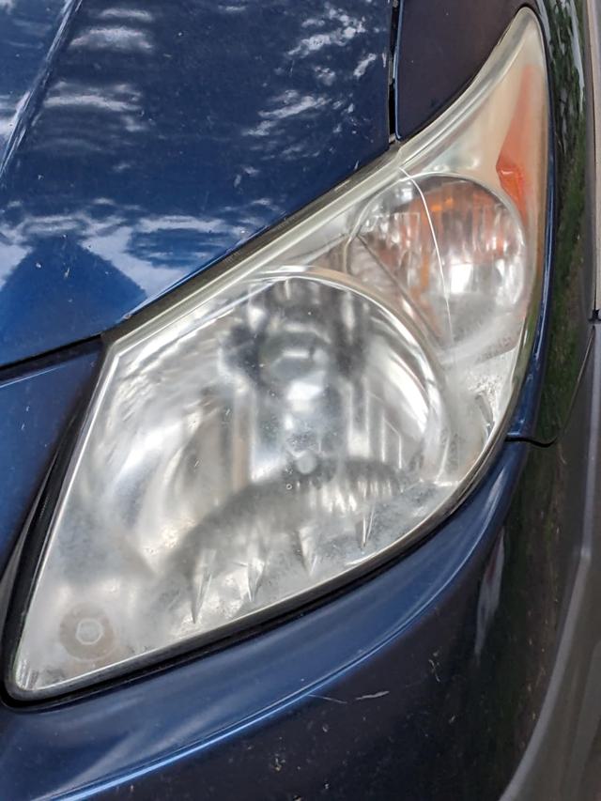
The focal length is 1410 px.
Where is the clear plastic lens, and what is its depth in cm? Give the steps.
Pixel: (302, 396)
Opposite edges: (25, 692), (547, 100)
Span in pixels = sqrt((547 - 25)^2 + (692 - 100)^2) = 789 px
True span ≈ 50.0 cm
Distance from the camera = focal length * true span / span in pixels = 1410 * 50.0 / 789 = 89.4 cm
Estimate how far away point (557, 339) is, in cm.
95.0
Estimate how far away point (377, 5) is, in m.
0.933
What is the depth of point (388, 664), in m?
0.857
